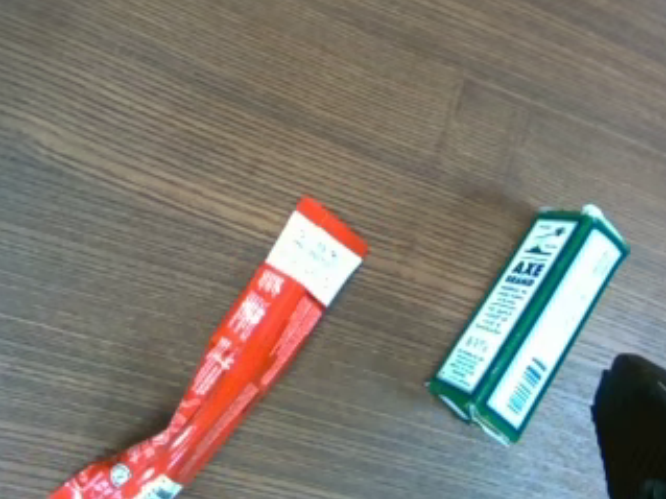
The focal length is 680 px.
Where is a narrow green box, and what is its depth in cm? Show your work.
Position in the image: (493, 378)
Edges: (466, 420), (603, 215)
Size in pixels = sqrt((603 - 466)**2 + (420 - 215)**2) = 247 px
True size ~ 9.7 cm
Depth = focal length * true size / size in pixels = 680 * 9.7 / 247 = 26.7 cm
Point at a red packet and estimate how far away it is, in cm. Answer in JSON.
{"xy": [122, 489], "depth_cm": 23.8}
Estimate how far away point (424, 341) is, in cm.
28.5
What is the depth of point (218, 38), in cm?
27.6
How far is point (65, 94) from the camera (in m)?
0.257
